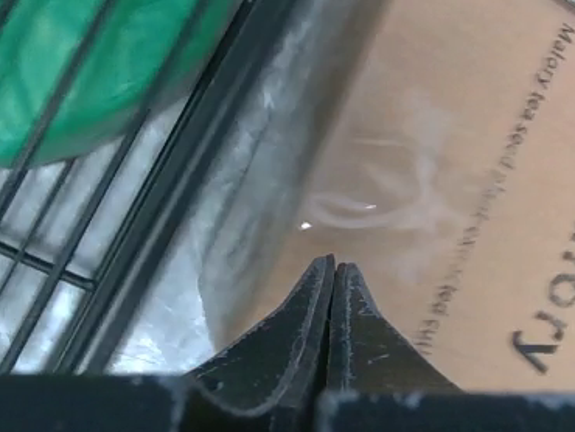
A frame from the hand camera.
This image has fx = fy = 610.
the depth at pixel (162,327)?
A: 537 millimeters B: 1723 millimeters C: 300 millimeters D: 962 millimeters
C
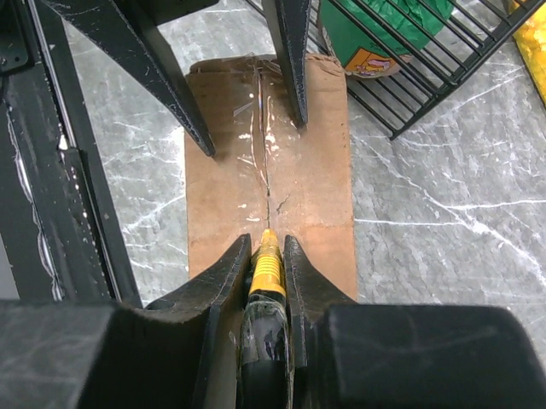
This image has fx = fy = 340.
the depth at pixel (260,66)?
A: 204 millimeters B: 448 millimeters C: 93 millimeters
A
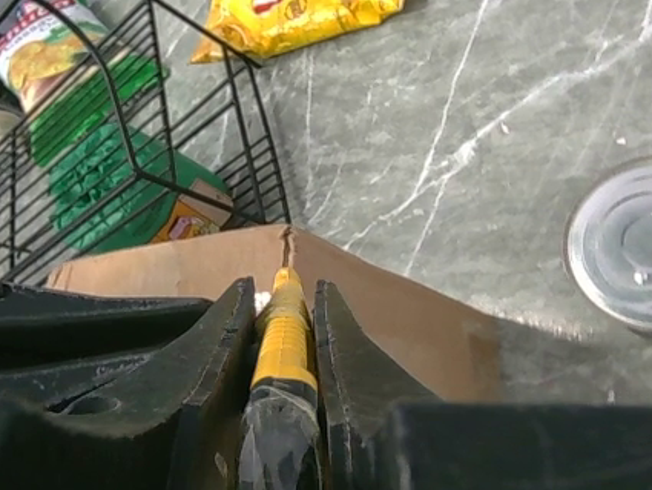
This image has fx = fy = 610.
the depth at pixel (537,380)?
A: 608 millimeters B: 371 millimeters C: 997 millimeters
B
